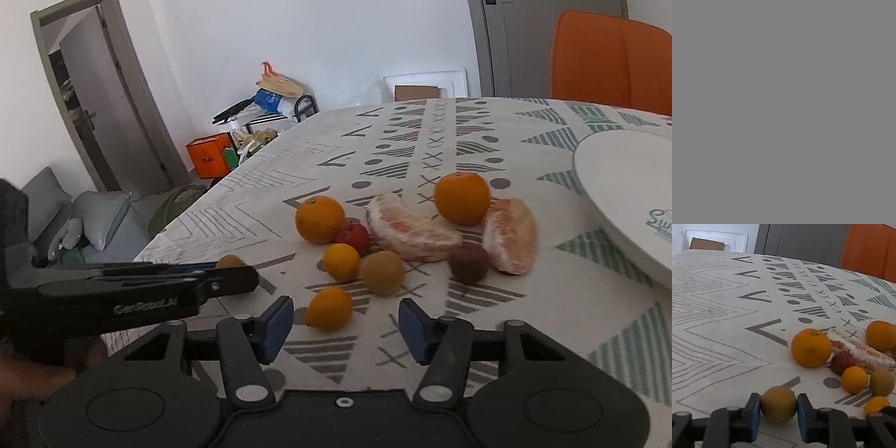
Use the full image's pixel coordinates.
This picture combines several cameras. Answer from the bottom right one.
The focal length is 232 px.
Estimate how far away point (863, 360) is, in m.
0.23
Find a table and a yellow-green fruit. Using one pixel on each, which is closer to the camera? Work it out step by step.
Table: at (674, 336), depth ≈ 20.8 cm
Yellow-green fruit: at (778, 404), depth ≈ 13.8 cm
Comparison: 13.8 < 20.8
Closer to the camera: yellow-green fruit
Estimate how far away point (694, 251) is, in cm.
42.8
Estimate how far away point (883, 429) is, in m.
0.08
